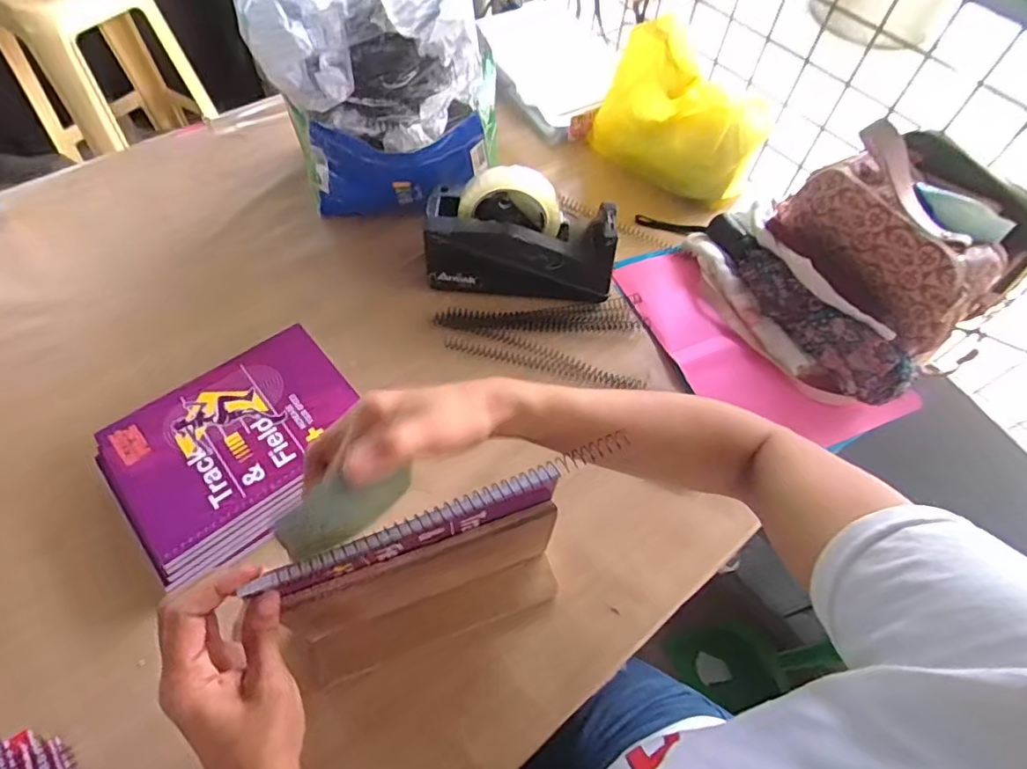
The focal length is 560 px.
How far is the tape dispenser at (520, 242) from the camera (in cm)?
60.0
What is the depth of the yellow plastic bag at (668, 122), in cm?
68.8
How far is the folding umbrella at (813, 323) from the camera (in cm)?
60.7
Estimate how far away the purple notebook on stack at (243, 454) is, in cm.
50.5
